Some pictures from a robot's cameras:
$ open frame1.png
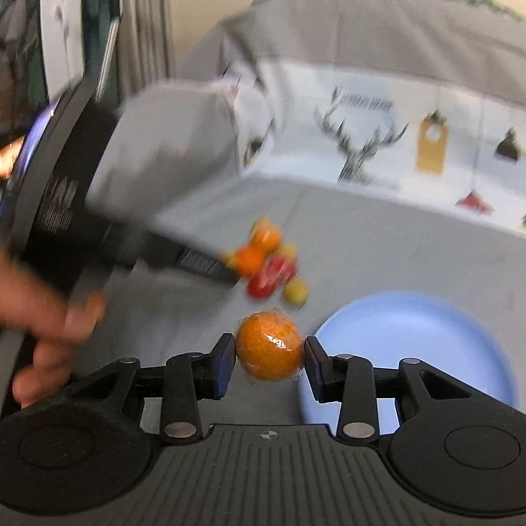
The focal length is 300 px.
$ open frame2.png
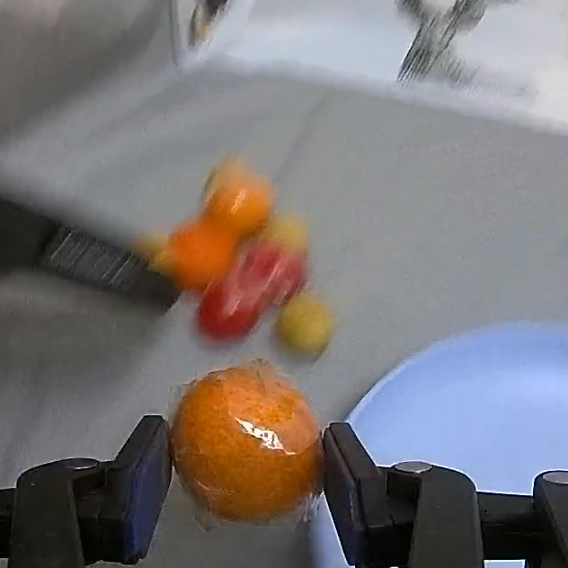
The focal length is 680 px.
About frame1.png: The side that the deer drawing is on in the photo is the right.
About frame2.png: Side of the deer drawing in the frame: right.
